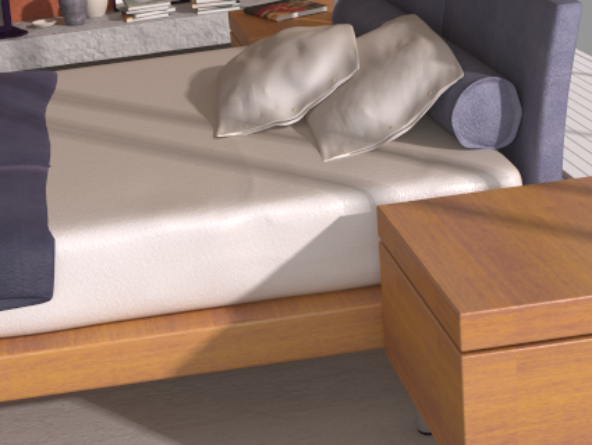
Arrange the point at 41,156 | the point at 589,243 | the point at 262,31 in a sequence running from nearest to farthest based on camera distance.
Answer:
1. the point at 589,243
2. the point at 41,156
3. the point at 262,31

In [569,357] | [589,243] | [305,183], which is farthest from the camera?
[305,183]

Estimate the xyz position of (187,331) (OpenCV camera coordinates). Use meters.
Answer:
(-0.26, 0.26, 2.96)

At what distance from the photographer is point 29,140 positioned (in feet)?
11.8

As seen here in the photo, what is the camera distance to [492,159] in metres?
3.14

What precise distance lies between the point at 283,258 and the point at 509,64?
2.68 ft

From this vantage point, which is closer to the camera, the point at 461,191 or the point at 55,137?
the point at 461,191

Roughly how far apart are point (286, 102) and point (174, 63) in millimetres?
1016

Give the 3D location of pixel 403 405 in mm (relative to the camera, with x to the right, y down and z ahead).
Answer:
(266, 458, 3169)

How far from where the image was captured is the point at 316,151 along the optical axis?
10.9ft

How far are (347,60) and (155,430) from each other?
1.18 metres

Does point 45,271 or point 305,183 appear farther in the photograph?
point 305,183

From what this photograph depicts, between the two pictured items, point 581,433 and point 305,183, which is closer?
point 581,433

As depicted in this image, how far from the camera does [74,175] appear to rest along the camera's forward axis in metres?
3.30

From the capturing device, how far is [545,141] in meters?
3.12

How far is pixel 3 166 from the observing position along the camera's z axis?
3360mm

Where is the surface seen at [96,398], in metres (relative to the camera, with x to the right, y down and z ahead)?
(-0.54, 0.47, 3.31)

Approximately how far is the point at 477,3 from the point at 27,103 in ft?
4.91

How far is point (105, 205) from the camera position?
9.98 ft

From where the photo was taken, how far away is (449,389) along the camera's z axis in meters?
2.48

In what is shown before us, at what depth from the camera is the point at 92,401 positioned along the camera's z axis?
130 inches

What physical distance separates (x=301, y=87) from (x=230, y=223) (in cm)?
74

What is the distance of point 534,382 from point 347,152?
3.34 ft
